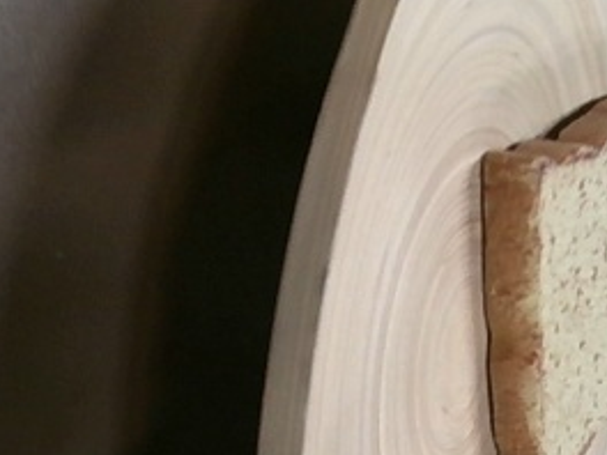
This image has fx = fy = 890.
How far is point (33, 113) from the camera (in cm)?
13.2
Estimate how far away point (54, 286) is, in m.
0.139
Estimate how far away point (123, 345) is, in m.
0.154
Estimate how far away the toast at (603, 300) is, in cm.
30.8
